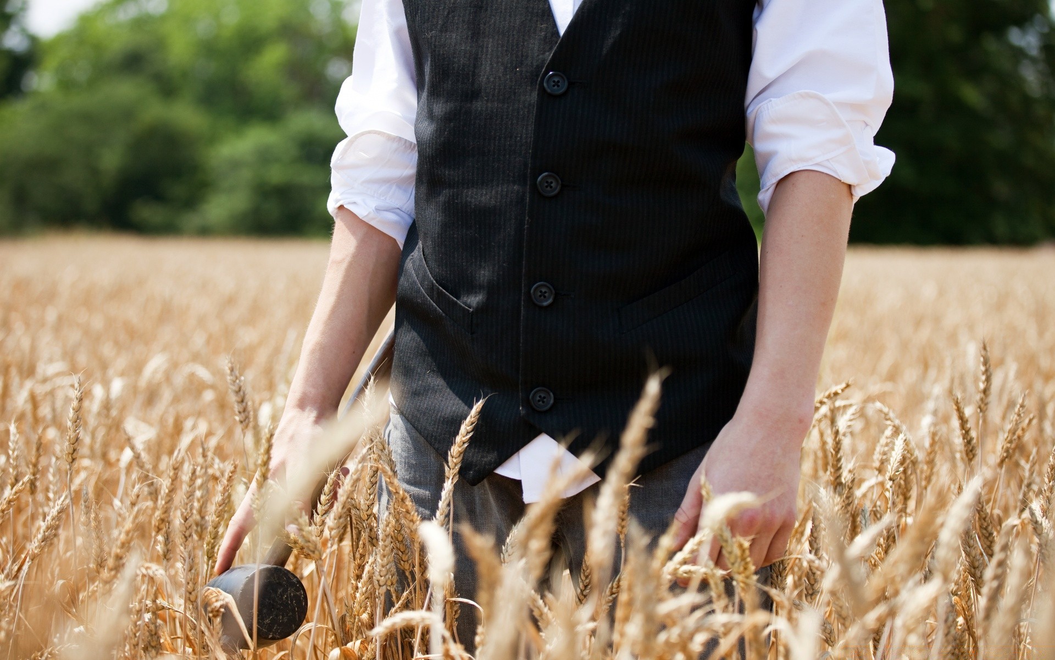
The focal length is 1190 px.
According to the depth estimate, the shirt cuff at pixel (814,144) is 1.136 meters from the camera.
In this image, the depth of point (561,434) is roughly 1.174 meters.
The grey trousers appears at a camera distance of 1.253 meters.
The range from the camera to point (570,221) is 1.178 meters.
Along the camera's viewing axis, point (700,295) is 1.189 meters out.
